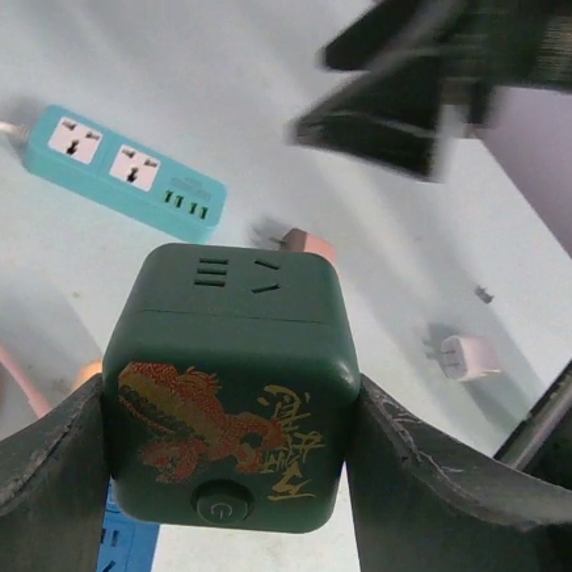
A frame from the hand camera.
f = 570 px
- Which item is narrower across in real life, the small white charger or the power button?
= power button
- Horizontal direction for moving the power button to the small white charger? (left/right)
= right
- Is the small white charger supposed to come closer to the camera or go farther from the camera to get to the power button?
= closer
